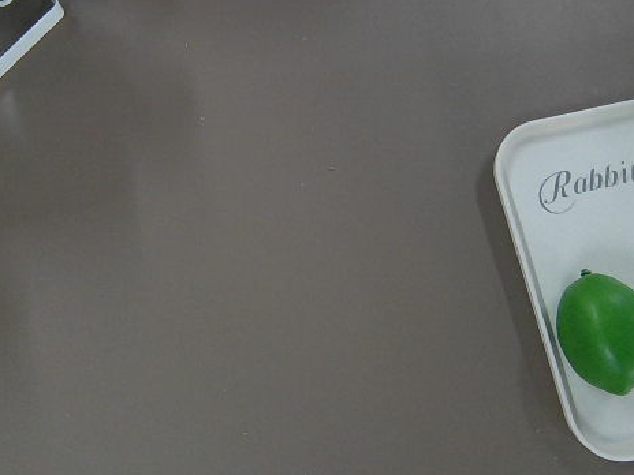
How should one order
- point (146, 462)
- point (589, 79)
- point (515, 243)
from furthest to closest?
point (589, 79)
point (515, 243)
point (146, 462)

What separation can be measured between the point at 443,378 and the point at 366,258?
0.089 metres

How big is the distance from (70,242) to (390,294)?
20.3 centimetres

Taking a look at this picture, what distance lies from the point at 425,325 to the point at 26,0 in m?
0.335

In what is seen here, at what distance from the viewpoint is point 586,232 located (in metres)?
0.422

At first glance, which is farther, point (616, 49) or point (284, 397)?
point (616, 49)

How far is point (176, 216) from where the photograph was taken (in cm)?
40.3

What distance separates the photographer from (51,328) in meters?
0.386

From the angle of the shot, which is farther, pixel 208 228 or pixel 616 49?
pixel 616 49

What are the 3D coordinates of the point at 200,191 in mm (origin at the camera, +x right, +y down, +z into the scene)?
(-75, -29, 407)

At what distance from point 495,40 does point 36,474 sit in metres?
0.404

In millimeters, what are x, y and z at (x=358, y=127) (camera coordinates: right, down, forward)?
(28, -73, 422)

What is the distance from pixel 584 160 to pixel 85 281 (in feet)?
1.100

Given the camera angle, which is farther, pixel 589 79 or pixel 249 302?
pixel 589 79

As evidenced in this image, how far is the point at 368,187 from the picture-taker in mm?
416

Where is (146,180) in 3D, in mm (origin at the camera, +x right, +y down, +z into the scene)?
(-109, -36, 405)

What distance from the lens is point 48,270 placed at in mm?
391

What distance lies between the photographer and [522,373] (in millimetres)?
406

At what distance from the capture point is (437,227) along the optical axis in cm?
41.6

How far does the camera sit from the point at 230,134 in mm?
414

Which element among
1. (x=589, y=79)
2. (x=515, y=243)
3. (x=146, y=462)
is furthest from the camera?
(x=589, y=79)

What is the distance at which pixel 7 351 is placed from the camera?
1.254ft

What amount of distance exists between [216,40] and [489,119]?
19.2cm
